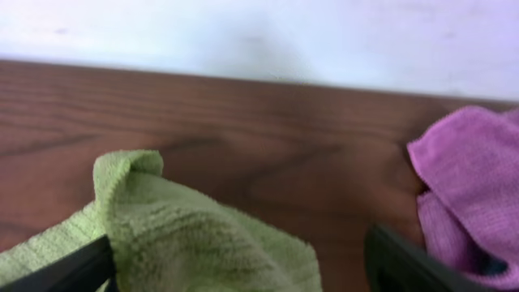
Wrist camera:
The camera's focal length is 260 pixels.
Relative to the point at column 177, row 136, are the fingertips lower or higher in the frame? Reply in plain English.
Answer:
In the frame, the fingertips appear lower than the point at column 177, row 136.
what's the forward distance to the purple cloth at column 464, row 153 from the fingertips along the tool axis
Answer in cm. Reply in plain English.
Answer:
11.3 cm from the fingertips.
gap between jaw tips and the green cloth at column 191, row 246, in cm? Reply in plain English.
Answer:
Close to 2.3 cm.
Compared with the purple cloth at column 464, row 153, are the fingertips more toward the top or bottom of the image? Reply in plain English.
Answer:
The fingertips are nearer the bottom of the image than the purple cloth at column 464, row 153.
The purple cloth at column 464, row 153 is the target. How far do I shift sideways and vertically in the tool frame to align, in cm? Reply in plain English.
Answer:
It's 16.2 cm to the right and 2.0 cm down.
